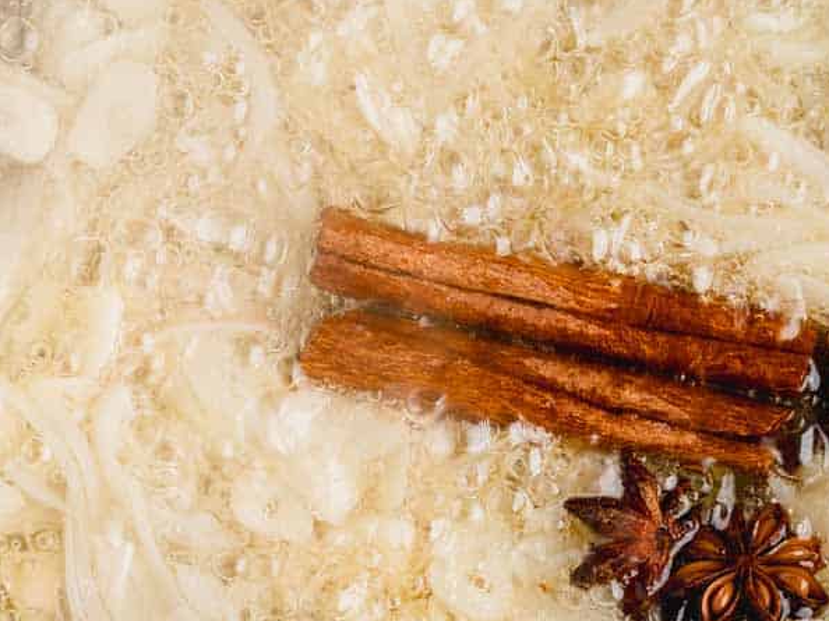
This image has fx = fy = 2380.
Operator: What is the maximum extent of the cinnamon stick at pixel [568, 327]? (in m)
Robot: 0.084m
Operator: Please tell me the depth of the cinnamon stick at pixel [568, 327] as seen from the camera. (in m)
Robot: 0.398m
